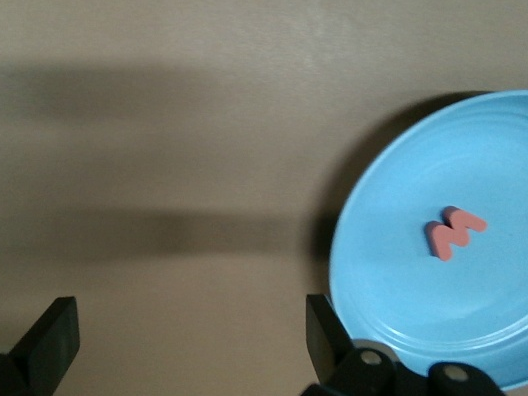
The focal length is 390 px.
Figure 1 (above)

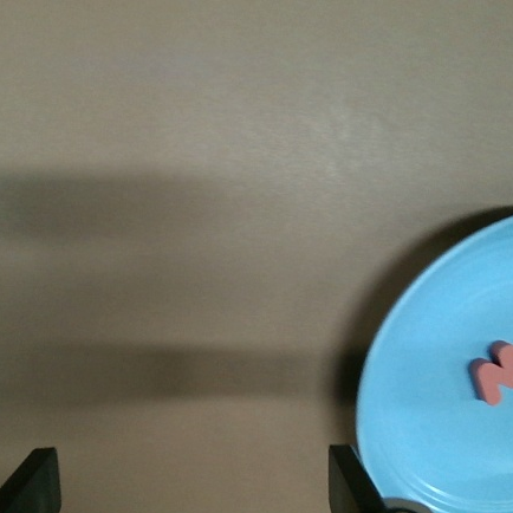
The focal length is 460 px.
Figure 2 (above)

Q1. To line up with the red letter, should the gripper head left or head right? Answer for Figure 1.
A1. Right

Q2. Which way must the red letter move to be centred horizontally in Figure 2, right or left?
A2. Left

